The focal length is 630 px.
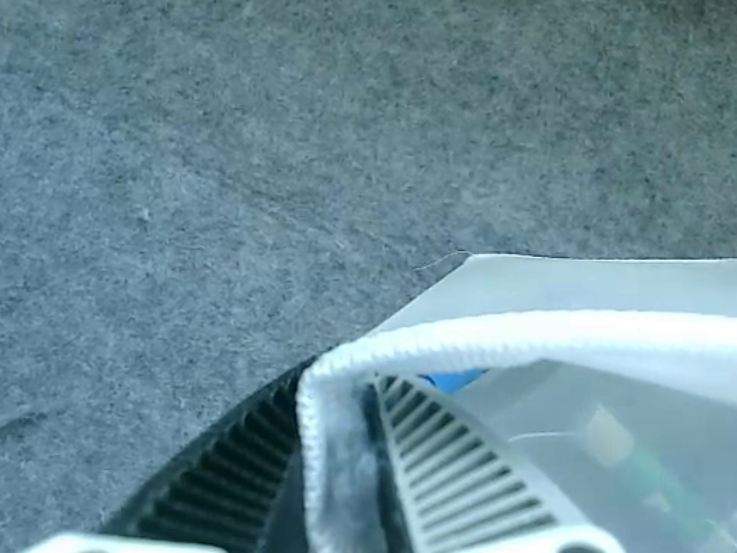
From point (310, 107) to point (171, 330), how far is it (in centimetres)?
12.2

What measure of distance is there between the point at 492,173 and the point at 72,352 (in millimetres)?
207

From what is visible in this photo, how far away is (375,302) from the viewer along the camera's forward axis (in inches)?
11.43

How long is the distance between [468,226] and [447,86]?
0.229 ft

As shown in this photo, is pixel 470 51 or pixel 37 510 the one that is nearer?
pixel 37 510

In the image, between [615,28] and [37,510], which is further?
[615,28]

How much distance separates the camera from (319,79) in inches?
11.99

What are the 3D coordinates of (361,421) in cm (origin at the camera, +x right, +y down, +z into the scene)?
(-0.1, 2.6, 11.4)

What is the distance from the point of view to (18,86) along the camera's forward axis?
0.297m

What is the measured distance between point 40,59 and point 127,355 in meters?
0.146

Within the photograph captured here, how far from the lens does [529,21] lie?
31.4cm

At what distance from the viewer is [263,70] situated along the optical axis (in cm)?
30.4

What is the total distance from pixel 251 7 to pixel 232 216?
0.104 metres

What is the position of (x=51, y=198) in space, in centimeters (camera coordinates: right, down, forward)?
(-14.4, -3.5, 29.0)

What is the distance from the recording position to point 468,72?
12.15 inches

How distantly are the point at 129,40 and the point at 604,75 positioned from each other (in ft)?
0.754

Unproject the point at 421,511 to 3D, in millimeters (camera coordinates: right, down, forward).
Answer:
(8, 33, 90)

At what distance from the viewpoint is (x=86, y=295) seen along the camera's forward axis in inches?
11.22

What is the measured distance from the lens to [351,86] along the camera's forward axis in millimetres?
305

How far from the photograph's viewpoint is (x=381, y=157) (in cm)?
30.0
